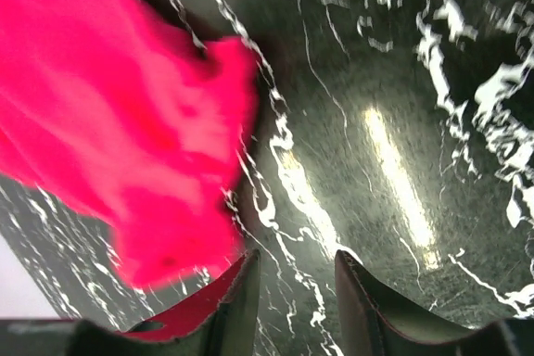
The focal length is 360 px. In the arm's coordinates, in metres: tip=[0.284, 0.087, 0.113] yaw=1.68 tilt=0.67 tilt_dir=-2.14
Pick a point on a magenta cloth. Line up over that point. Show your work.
Magenta cloth: at (124, 124)
Where the gripper would land: (385, 178)
Offset right in the image ~ -0.180 m
Offset up in the image ~ 0.025 m
Image right, in the arm's axes = (cos(yaw), sin(yaw)) = (cos(1.68), sin(1.68)) = (-0.109, 0.994)
Image up, in the arm's axes = (-sin(yaw), cos(yaw)) = (-0.994, -0.109)
Move = offset right * image right + offset up * image up = -0.180 * (-0.109, 0.994) + 0.025 * (-0.994, -0.109) = (-0.005, -0.182) m
Goal = tip + move = (0.284, 0.087) + (-0.005, -0.182) = (0.279, -0.095) m
Length of the move = sqrt((-0.005)**2 + (-0.182)**2) = 0.182 m
Already lined up (within 0.02 m)? 0.182 >= 0.02, so no
